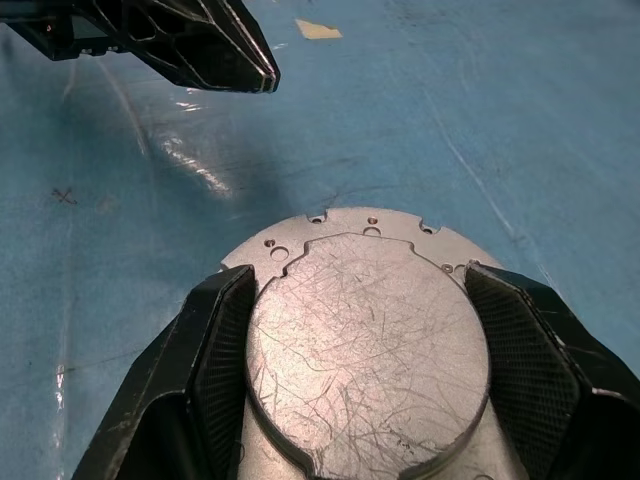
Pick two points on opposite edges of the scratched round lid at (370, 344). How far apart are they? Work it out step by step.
Actual size ≈ 5.0 cm
Edge pixels: (247, 344), (486, 344)
Size in pixels = 486 - 247 = 239 px
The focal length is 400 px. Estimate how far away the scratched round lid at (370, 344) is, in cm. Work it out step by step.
Depth = focal length · actual size / size in pixels = 400 · 5.0 / 239 = 8.4 cm
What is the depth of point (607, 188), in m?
0.189
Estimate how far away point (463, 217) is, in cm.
17.3
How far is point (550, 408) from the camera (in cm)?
6.5
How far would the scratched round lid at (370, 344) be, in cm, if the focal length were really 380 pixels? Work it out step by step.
Depth = focal length · actual size / size in pixels = 380 · 5.0 / 239 = 7.9 cm
